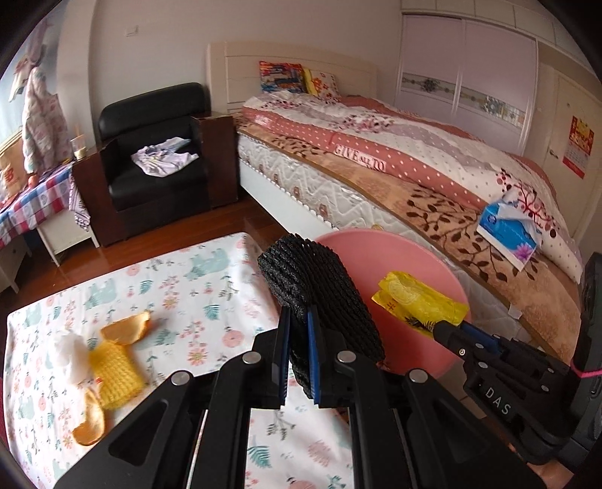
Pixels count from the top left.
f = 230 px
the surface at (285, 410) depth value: 17 centimeters.
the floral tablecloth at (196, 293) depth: 27 centimeters.
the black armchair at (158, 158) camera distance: 98 centimeters.
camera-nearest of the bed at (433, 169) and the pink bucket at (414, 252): The pink bucket.
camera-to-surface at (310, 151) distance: 71 centimeters.
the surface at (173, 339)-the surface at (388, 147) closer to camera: The surface at (173, 339).
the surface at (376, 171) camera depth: 56 centimeters.
